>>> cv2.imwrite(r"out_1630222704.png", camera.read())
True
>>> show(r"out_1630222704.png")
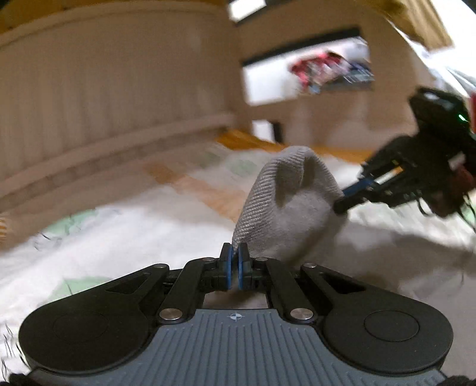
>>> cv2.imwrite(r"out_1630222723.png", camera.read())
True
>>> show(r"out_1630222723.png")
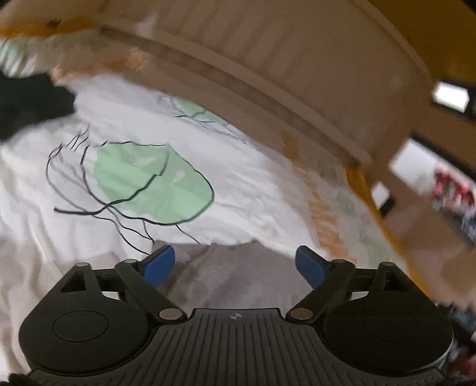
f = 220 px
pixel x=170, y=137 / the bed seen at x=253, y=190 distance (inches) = 9.3
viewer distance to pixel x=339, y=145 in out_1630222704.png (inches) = 34.2
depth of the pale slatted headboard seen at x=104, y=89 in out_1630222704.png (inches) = 34.6
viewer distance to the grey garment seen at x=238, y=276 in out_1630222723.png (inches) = 10.2
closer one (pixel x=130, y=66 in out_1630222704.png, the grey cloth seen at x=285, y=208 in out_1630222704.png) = grey cloth seen at x=285, y=208 in out_1630222704.png
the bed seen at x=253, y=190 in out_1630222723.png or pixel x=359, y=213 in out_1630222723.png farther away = pixel x=359, y=213 in out_1630222723.png
